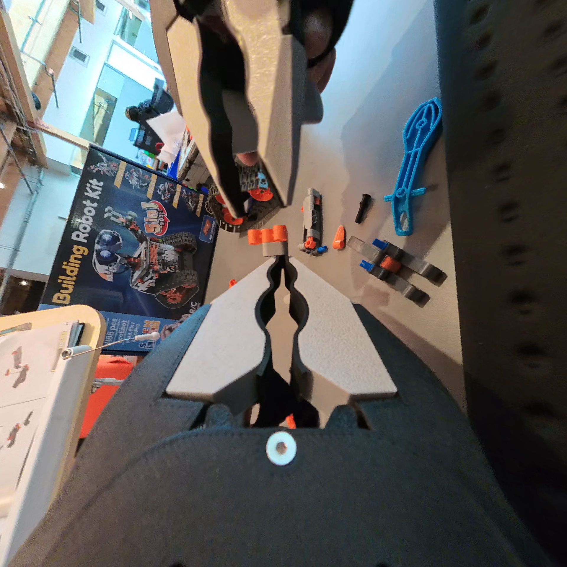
I'd like the distance from the camera to the counter at (353, 159). Answer in a sentence. The range from the camera to the counter at (353, 159) is 230 mm.
For this image, determine the depth of the kit box at (128, 233). Answer in a sentence. The estimated depth of the kit box at (128, 233) from the camera is 400 mm.
What distance is there between the kit box at (128, 233) and the counter at (353, 159)? Answer in a sentence. From the kit box at (128, 233) to the counter at (353, 159) it is 371 mm.
Could you check which is nearer to the camera, point (426, 463) or point (282, 191)? Answer in a sentence. Point (426, 463) and point (282, 191) differ in depth, and the closer of them is point (426, 463).
what depth is point (429, 25) at
Answer in a sentence. From the look of it, point (429, 25) is 194 mm from the camera.
